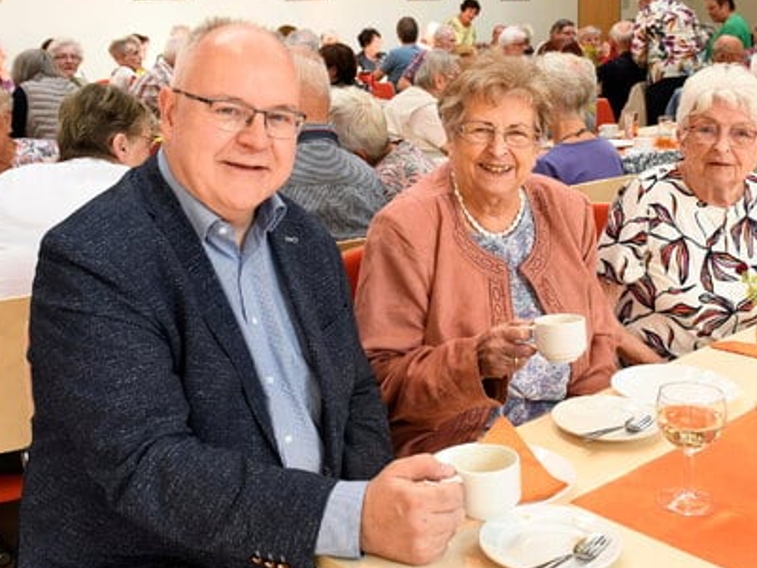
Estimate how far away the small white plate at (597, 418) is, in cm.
183.4
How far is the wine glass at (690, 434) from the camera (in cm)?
148.8
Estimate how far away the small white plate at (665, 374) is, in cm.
199.8
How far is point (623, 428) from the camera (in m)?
1.77
